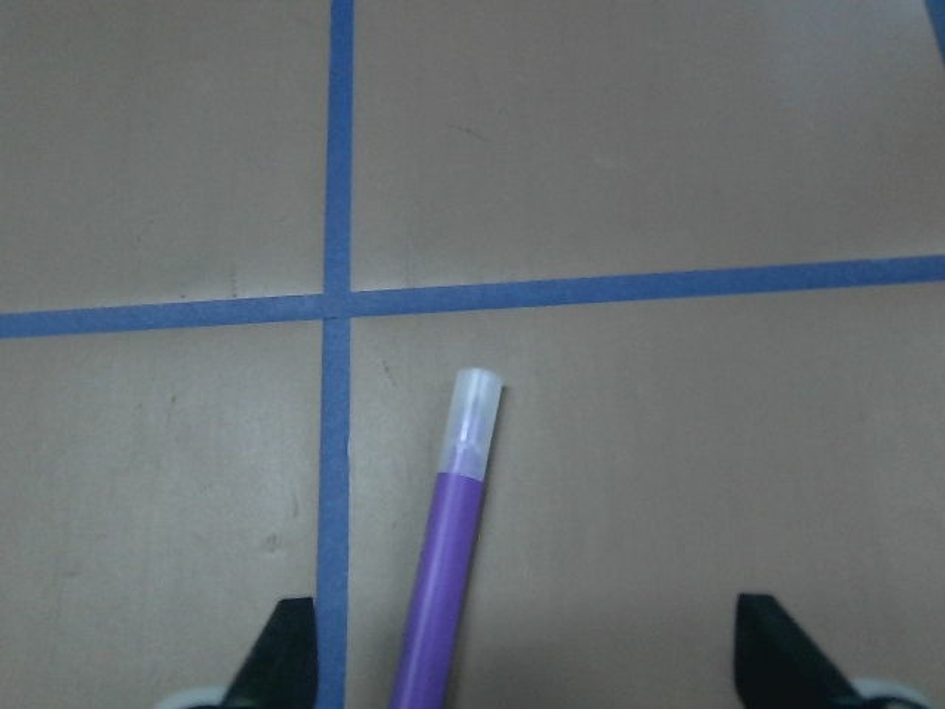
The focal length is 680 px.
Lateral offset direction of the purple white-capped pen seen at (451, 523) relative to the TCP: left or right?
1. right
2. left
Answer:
2.
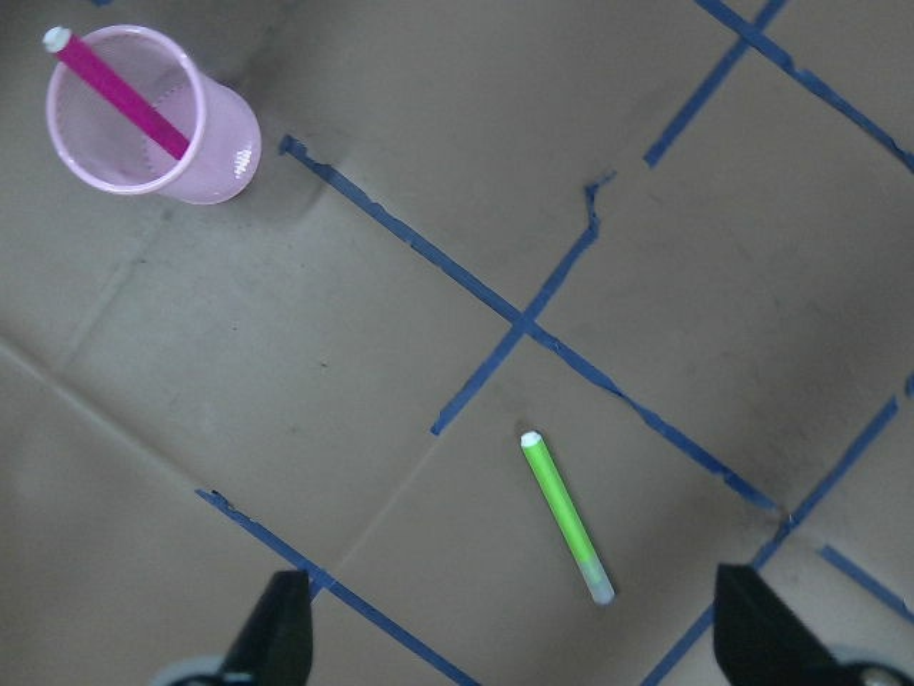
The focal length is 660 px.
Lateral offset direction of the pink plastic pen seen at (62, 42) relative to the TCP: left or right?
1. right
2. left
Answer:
2.
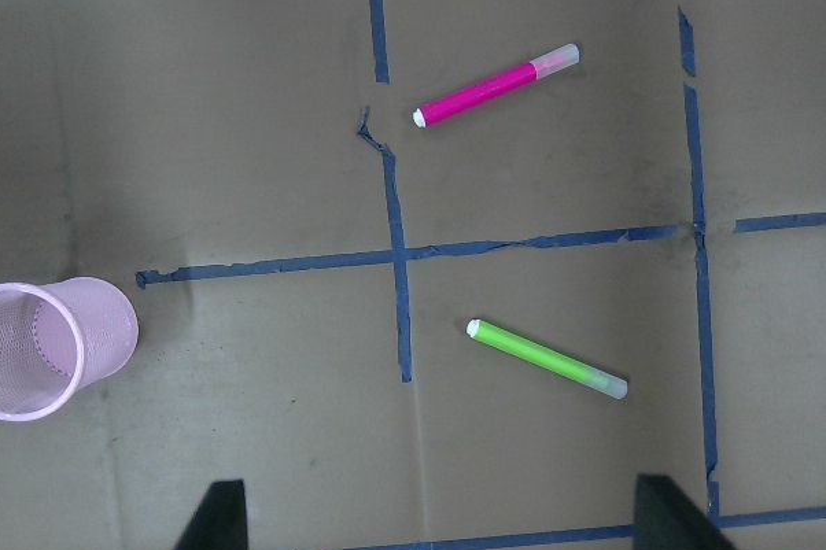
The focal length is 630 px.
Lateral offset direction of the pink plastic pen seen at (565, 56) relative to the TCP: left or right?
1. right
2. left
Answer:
1.
